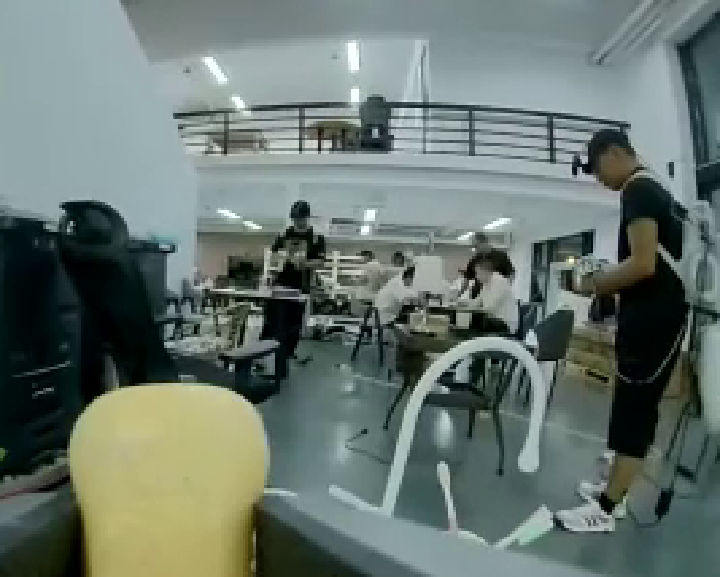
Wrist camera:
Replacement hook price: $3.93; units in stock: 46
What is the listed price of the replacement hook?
The replacement hook is listed at $3.93.
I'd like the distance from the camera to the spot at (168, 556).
It's roughly 0.08 m from the lens.
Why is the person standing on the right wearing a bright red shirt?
The person standing on the right is actually wearing a dark, black-looking shirt, not a red one.
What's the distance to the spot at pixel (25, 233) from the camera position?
Looks like 0.99 m.
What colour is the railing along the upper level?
The railing along the upper level is black.
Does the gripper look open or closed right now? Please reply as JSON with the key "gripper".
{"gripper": "open"}
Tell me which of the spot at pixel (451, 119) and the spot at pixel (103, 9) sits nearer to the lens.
The nearer one is the spot at pixel (103, 9).
